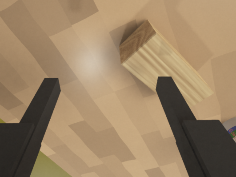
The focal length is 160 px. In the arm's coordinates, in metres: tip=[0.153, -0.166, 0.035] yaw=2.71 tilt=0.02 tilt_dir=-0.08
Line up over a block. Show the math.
Block: at (161, 62)
Where the gripper would land: (109, 46)
Gap right in the image ≈ 0.055 m
Gap up in the image ≈ 0.004 m
Image right, in the arm's axes = (cos(yaw), sin(yaw)) = (cos(2.71), sin(2.71)) = (-0.908, 0.418)
Image up, in the arm's axes = (-sin(yaw), cos(yaw)) = (-0.418, -0.908)
Move = gap right × image right + gap up × image up = 0.055 × (-0.908, 0.418) + 0.004 × (-0.418, -0.908) = (-0.052, 0.019) m
New position = tip + move = (0.153, -0.166) + (-0.052, 0.019) = (0.101, -0.147) m
Length of the move = √((-0.052)² + 0.019²) = 0.055 m
Lined up before moving (within 0.02 m)? 0.055 ≥ 0.02, so no
